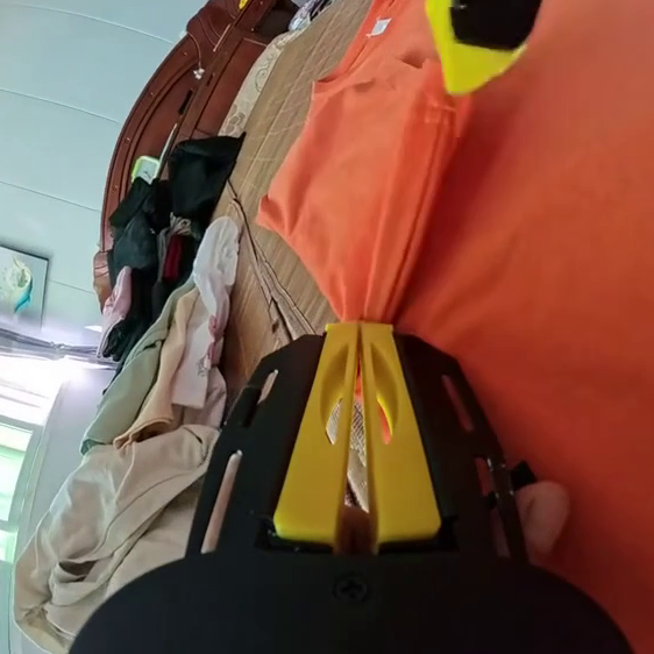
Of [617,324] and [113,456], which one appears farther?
[113,456]

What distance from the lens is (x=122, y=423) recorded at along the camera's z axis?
463 millimetres

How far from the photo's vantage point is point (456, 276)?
17.8 cm

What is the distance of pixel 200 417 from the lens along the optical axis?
1.627 feet

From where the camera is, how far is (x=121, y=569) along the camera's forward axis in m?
0.32

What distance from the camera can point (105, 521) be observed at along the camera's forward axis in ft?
1.17

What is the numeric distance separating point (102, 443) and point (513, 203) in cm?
57.7

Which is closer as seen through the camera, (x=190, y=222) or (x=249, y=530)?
(x=249, y=530)

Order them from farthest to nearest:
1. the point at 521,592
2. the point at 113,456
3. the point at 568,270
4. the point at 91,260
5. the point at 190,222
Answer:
the point at 91,260 → the point at 190,222 → the point at 113,456 → the point at 568,270 → the point at 521,592

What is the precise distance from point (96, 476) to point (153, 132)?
90.97 inches

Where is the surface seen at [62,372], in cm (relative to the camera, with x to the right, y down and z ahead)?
(-227.3, 36.7, 229.6)

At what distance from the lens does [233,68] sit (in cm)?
167.3

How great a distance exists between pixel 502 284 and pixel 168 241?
1774 millimetres

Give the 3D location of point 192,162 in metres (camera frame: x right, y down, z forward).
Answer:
(-0.722, -0.866, 1.559)

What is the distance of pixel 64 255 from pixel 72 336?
77.5 centimetres

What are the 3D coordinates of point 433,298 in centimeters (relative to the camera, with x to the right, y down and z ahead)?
(6.2, -1.7, 18.7)

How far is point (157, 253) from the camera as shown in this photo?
157.2cm

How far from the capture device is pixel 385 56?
355 mm

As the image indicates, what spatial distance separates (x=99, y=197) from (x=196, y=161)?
1183 mm

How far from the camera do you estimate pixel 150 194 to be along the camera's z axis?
1.62 m

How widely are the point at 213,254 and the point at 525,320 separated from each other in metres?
0.72

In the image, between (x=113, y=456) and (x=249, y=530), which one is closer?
(x=249, y=530)

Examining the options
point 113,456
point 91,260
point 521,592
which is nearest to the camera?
point 521,592
